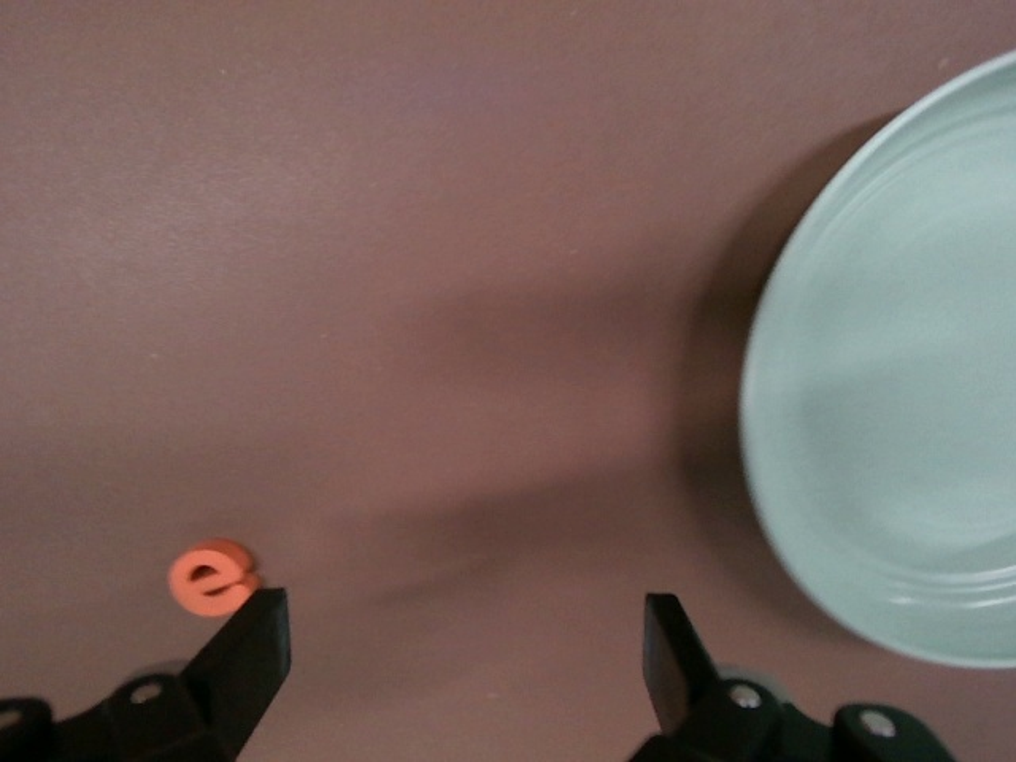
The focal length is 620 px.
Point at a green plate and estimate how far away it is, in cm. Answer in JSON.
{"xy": [880, 388], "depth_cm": 20.9}
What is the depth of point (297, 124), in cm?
18.5
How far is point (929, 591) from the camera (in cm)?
22.1
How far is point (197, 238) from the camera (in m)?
0.192
